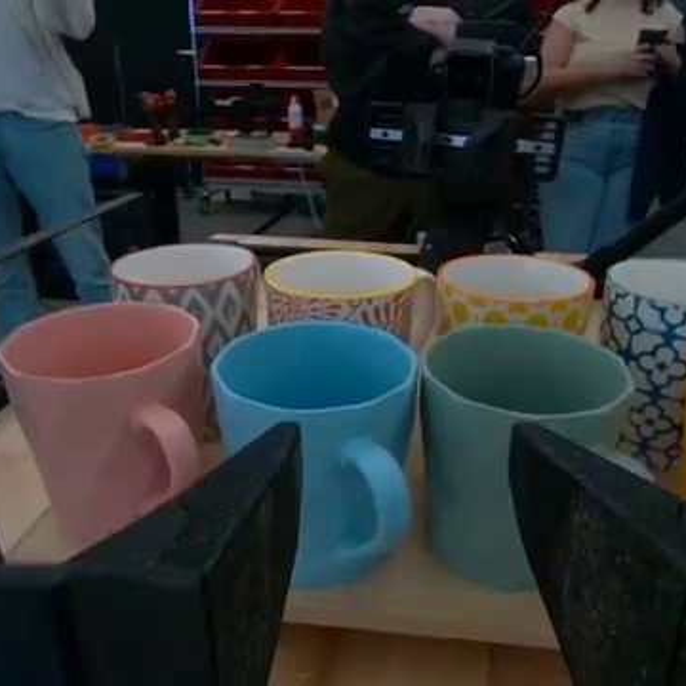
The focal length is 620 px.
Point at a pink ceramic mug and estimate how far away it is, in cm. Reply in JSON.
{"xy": [109, 460], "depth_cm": 27.7}
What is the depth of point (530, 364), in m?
0.31
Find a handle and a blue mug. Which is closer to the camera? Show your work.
Handle: pixel (363, 454), depth ≈ 23.4 cm
Blue mug: pixel (324, 374), depth ≈ 30.9 cm
Compare the depths: 23.4 < 30.9
Answer: handle
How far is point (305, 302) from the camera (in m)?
0.32
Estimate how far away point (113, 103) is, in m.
3.83
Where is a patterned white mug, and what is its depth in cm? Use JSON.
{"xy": [675, 298], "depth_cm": 32.5}
